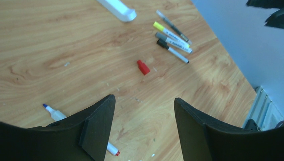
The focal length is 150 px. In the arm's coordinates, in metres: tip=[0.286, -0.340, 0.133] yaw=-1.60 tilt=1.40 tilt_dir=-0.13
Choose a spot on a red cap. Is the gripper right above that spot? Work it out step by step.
Red cap: pixel (143, 67)
Spot straight below the gripper: (111, 122)
Offset right in the image: about 0.051 m
Offset up in the image: about 0.119 m
Image right, in the arm's axes = (cos(yaw), sin(yaw)) = (cos(-1.60), sin(-1.60)) = (-0.029, -1.000)
Image up, in the arm's axes = (-sin(yaw), cos(yaw)) = (1.000, -0.029)
Move = offset right * image right + offset up * image up = 0.051 * (-0.029, -1.000) + 0.119 * (1.000, -0.029) = (0.118, -0.054) m
Goal = tip + move = (0.286, -0.340) + (0.118, -0.054) = (0.404, -0.394) m
Distance to move = sqrt(0.118^2 + (-0.054)^2) = 0.130 m
Lined up (within 0.02 m)? 0.130 >= 0.02, so no
